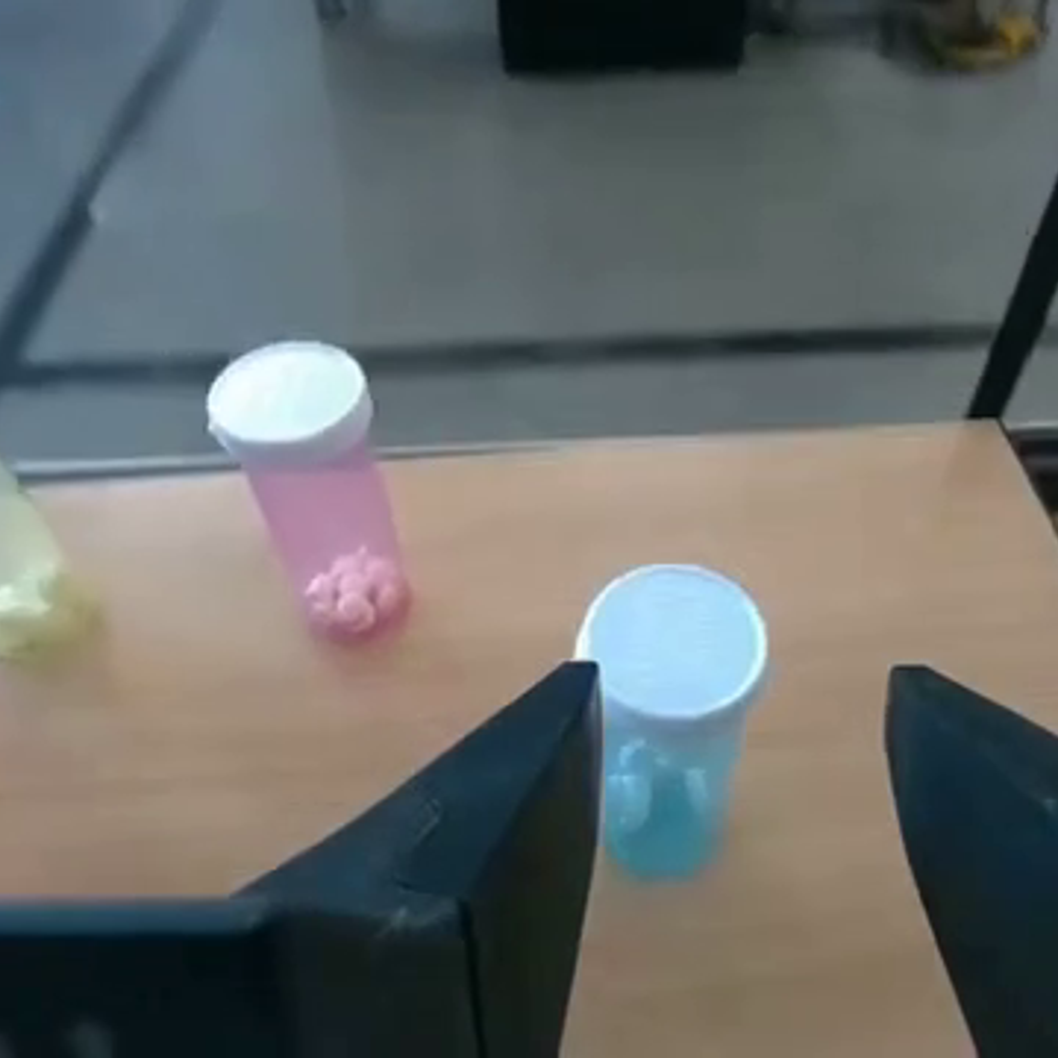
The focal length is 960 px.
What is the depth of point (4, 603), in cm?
18.9
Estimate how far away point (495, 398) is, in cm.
156.4
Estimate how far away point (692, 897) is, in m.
0.17
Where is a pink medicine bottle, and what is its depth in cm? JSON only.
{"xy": [289, 398], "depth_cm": 16.2}
